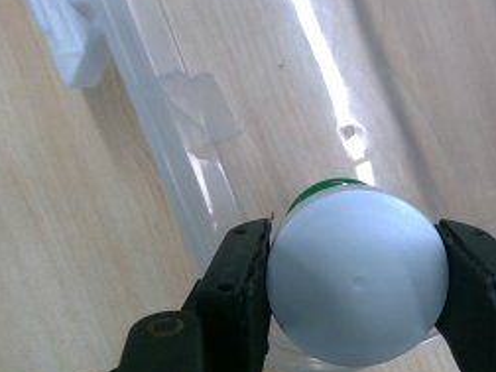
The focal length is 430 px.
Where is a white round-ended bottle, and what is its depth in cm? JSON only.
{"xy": [357, 276], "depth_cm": 8.8}
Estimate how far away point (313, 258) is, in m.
0.089
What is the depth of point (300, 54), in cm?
21.9
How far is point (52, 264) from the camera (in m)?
0.217
